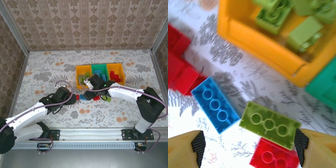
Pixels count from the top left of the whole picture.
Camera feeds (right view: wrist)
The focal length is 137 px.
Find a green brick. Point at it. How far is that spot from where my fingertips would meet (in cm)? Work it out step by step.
Where the fingertips would meet: pixel (249, 135), depth ~ 9.3 cm
Green brick: pixel (270, 124), depth ~ 15.6 cm
Ahead = object depth - fingertip depth = 15.6 - 9.3 = 6.3 cm
Right of the fingertips ~ 2.4 cm
Down from the fingertips ~ 1.0 cm
Distance = sqrt(ahead**2 + right**2 + down**2) = sqrt(6.3**2 + 2.4**2 + 1.0**2) = 6.8 cm
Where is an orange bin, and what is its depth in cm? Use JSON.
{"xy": [257, 43], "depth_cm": 14.7}
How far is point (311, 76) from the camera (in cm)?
13.0
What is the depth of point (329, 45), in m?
0.107
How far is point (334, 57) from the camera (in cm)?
11.1
